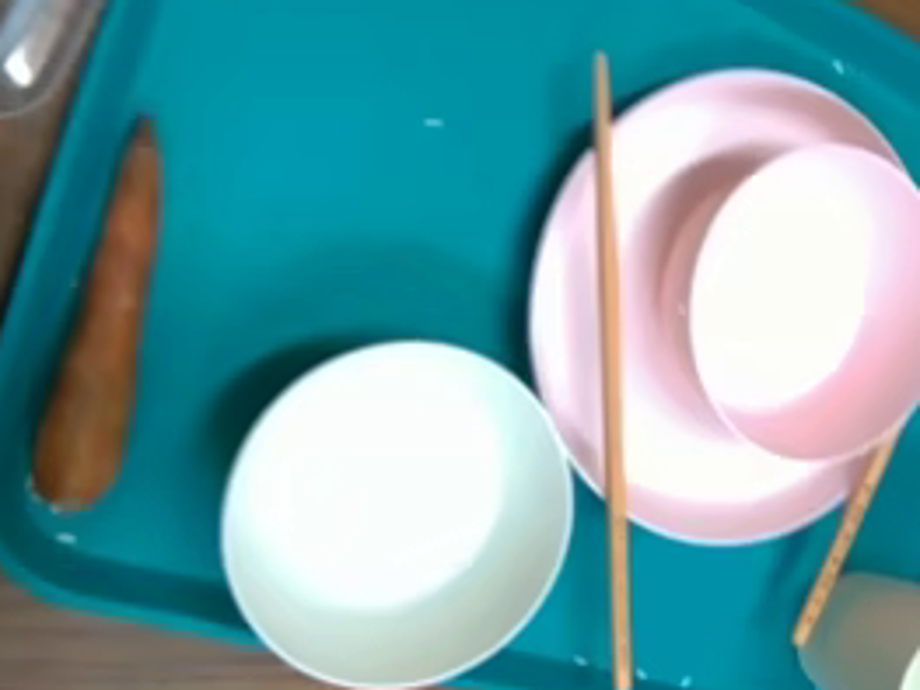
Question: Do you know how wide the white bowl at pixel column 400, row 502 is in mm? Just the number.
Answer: 118

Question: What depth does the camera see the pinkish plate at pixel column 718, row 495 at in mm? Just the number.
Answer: 473

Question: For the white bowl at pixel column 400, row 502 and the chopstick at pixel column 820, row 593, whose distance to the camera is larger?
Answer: chopstick

